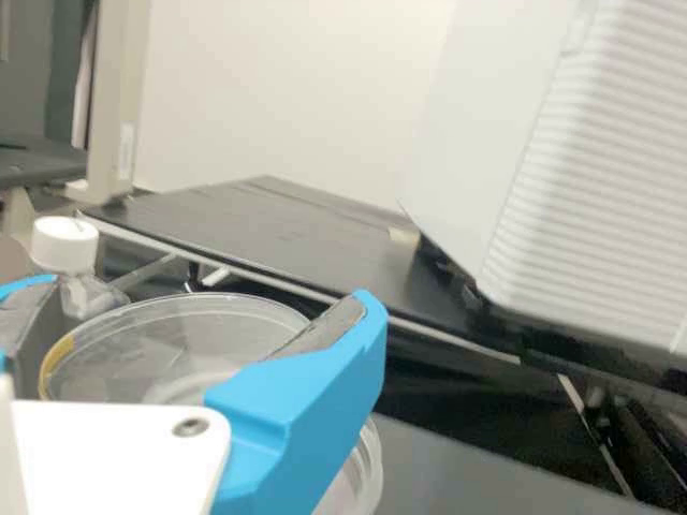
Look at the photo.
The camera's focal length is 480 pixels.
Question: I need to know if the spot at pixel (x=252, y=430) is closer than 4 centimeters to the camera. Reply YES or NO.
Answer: NO

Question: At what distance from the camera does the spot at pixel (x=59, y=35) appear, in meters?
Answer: 1.045 meters

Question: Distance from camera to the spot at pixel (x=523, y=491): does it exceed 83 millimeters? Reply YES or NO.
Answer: YES

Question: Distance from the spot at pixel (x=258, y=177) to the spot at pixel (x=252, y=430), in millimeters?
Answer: 931 millimeters

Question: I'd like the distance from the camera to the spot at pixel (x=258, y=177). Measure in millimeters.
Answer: 971 millimeters

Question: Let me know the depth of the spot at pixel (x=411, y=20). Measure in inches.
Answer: 37.4 inches

